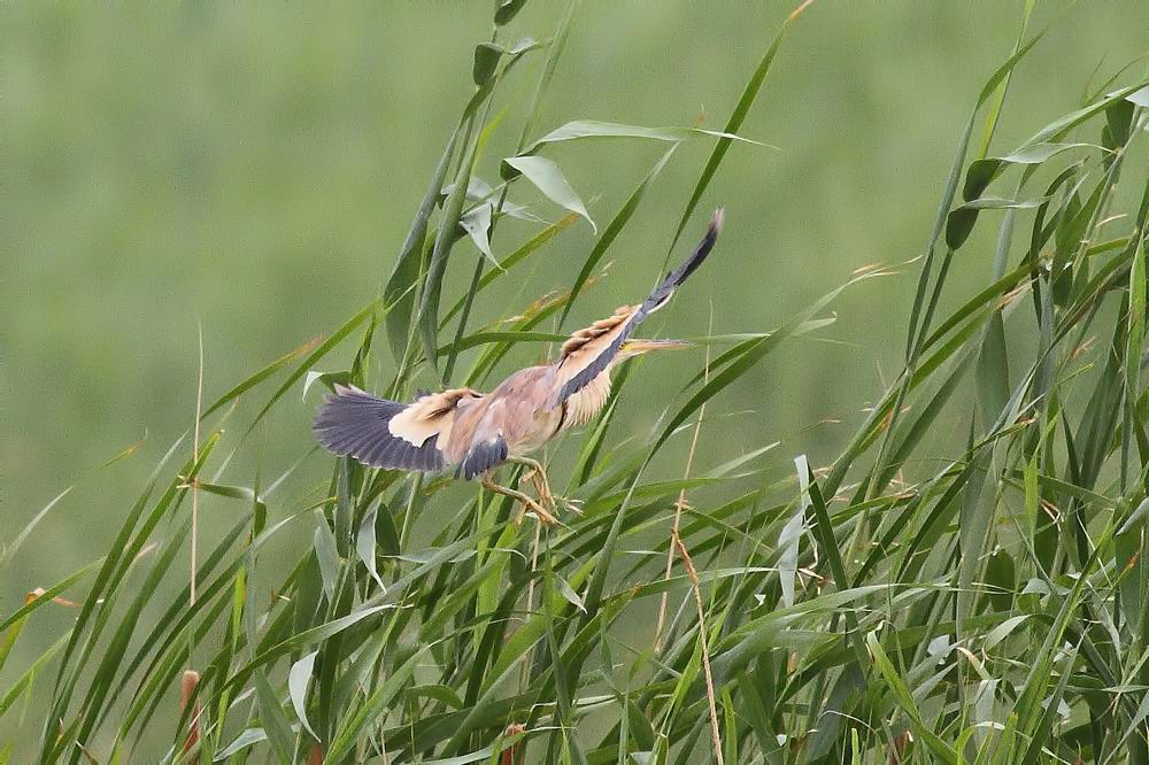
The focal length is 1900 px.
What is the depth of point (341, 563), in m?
1.67
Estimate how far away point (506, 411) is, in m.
1.53
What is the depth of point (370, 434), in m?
1.53
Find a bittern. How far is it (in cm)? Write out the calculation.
Pixel: (507, 406)
Endpoints: (338, 454), (717, 237)
Apparent size = sqrt((717 - 338)^2 + (454 - 237)^2) = 437 px
True size ≈ 35.0 cm
Distance = focal length * true size / apparent size = 1900 * 35.0 / 437 = 152.2 cm
